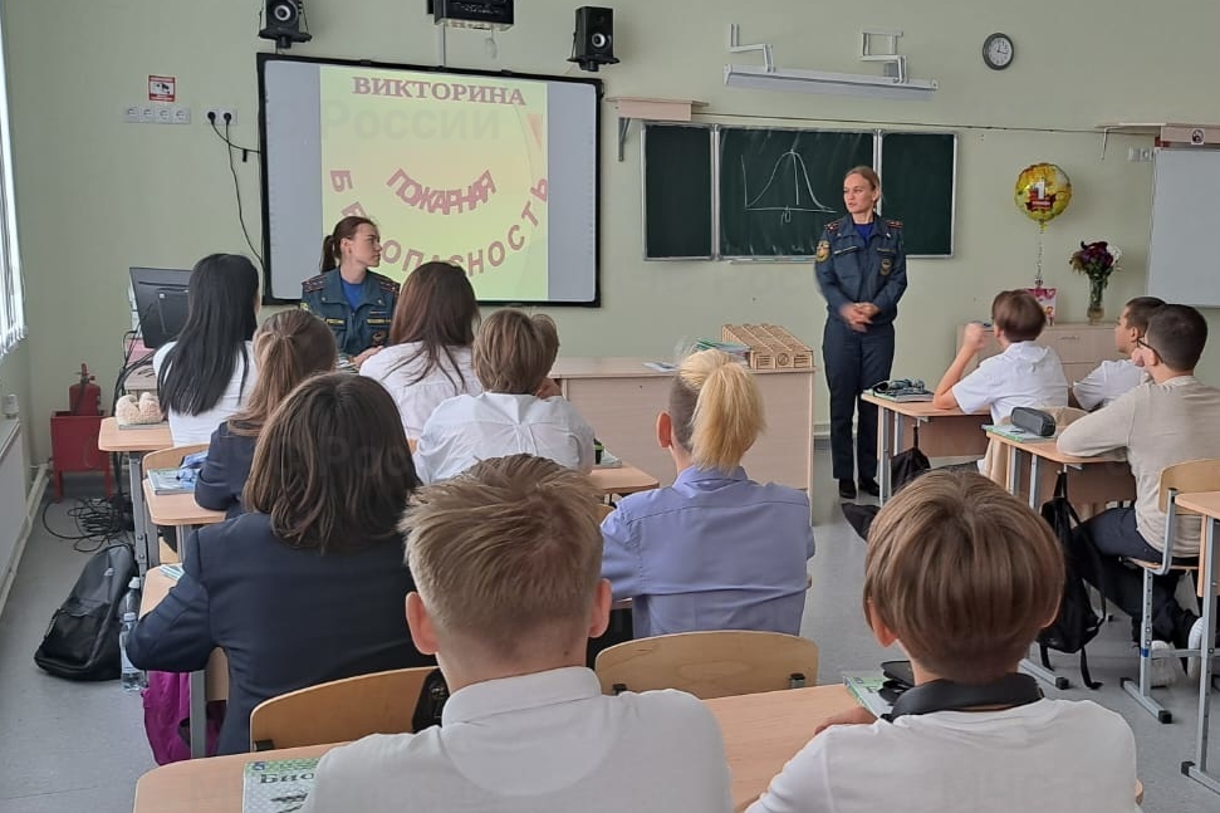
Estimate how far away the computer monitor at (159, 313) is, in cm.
546.1
